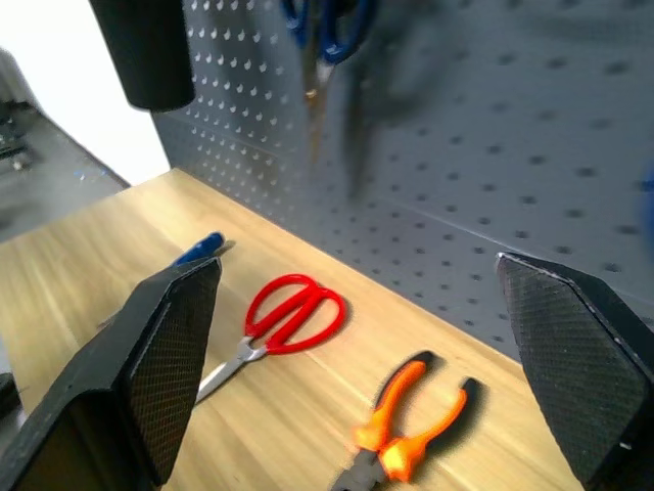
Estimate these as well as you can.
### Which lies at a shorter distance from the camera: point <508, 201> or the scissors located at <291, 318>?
point <508, 201>

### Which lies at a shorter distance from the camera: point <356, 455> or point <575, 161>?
point <575, 161>

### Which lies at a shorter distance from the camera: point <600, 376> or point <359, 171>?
point <600, 376>

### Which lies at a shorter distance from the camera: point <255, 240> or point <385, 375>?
point <385, 375>

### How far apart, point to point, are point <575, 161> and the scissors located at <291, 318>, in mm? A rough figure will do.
244

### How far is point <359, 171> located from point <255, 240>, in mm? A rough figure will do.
195

